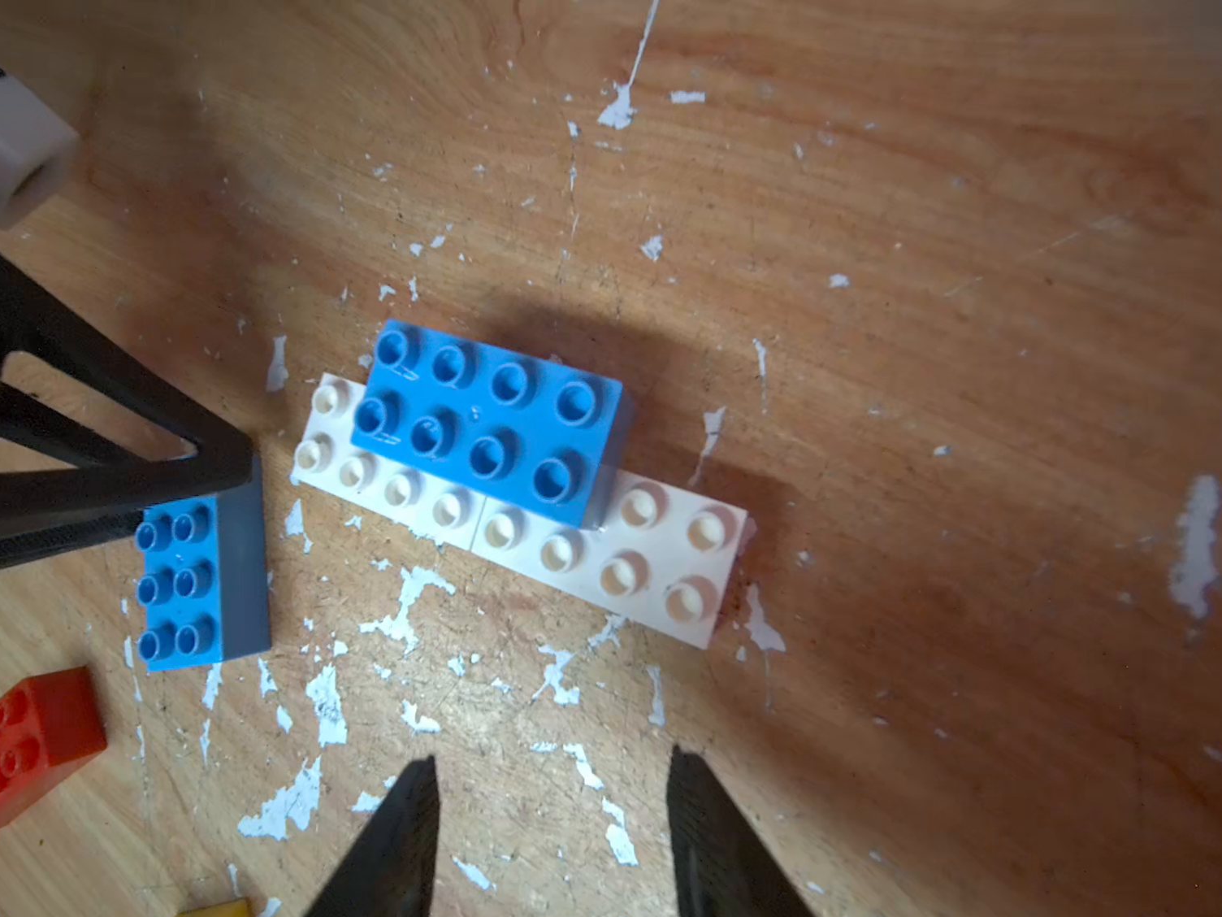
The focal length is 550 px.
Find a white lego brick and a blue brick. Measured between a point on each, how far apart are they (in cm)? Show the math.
White lego brick: at (647, 567), depth ≈ 13.6 cm
Blue brick: at (501, 421), depth ≈ 13.0 cm
Gap across the image ≈ 4.9 cm
Depth gap = 13.6 - 13.0 = 0.6 cm
Distance = sqrt(gap across the image^2 + depth gap^2) = sqrt(4.9^2 + 0.6^2) = 4.9 cm
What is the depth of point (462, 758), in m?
0.164
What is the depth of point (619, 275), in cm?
16.8
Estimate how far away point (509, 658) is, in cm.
16.4
